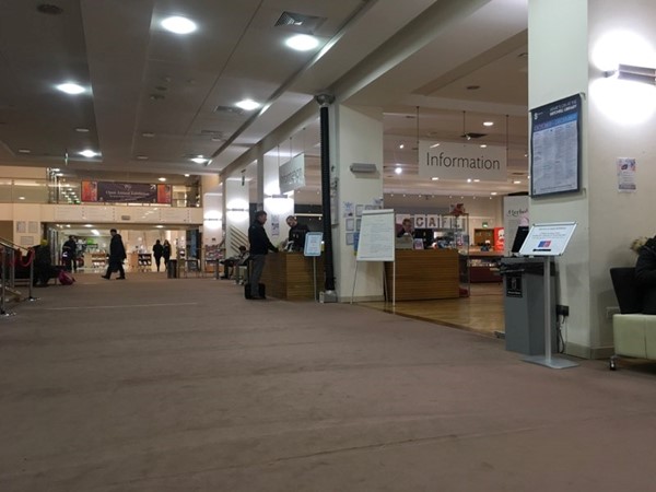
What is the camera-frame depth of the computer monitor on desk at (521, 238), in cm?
575.2
